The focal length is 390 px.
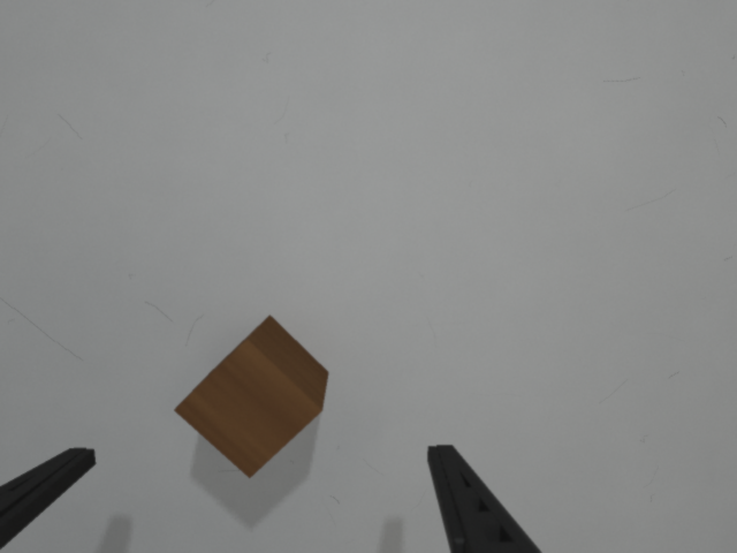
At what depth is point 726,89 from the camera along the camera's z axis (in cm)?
12.9

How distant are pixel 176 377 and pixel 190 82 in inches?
3.80

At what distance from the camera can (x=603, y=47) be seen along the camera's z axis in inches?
4.94

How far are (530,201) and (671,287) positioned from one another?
0.060 metres

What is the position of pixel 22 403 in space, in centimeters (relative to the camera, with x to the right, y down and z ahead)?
(-11.8, 4.3, 13.4)

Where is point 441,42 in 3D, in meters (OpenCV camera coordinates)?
(0.023, -0.074, 0.123)

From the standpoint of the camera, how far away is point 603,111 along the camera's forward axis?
128mm

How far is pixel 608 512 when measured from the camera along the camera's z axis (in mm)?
148

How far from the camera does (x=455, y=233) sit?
132mm

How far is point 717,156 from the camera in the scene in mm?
132

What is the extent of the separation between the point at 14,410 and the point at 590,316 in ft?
0.660

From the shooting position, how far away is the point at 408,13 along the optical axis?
0.122m

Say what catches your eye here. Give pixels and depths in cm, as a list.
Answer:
- block [257, 398]: 10.7 cm

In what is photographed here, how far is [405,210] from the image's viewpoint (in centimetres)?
13.0

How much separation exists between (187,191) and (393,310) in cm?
7.8
